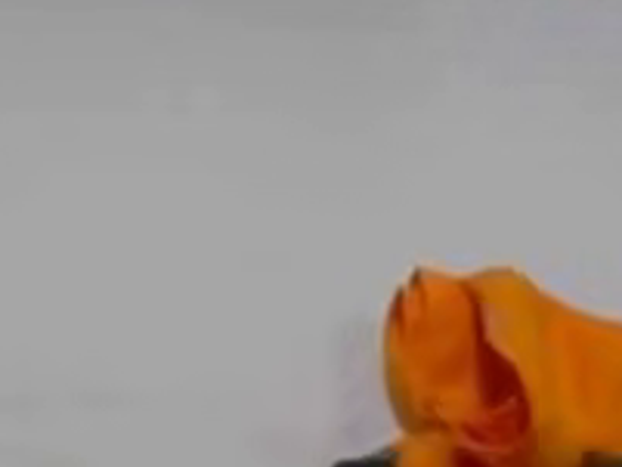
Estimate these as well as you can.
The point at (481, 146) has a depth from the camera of 380 millimeters.
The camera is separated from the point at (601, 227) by 336 millimeters.
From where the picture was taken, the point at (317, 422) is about 242 millimeters away.
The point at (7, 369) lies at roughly 250 millimeters from the camera.
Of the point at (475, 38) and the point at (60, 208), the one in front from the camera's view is the point at (60, 208).
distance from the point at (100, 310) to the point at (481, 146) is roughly 168 millimeters
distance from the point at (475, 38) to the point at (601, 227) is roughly 173 millimeters
